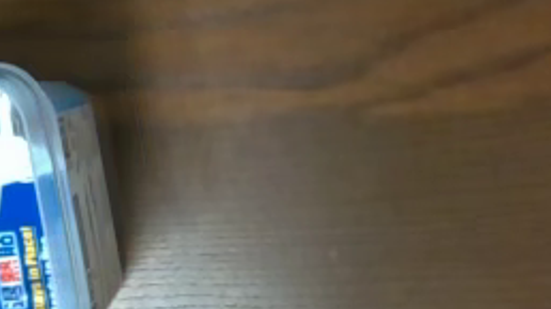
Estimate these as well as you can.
### How much distance separates the camera from the spot at pixel [389, 41] in cm?
31.4 centimeters or so.

### Given 10 centimeters, is the spot at pixel [223, 39] nearer the camera than that? Answer yes or no.
No

### At what distance from the camera does the spot at pixel [212, 94] appear in cm?
It's roughly 31.9 centimeters from the lens.

### What depth would a depth sensor at the camera report for the spot at pixel [297, 33] in cm?
The spot at pixel [297, 33] sits about 31.4 centimeters away.

### how far apart the spot at pixel [458, 43] and the spot at pixel [297, 33]
Report lengths in cm.
My estimate is 6.6 centimeters.

### What's the range from the camera to the spot at pixel [458, 43] in cm?
Close to 31.4 centimeters.

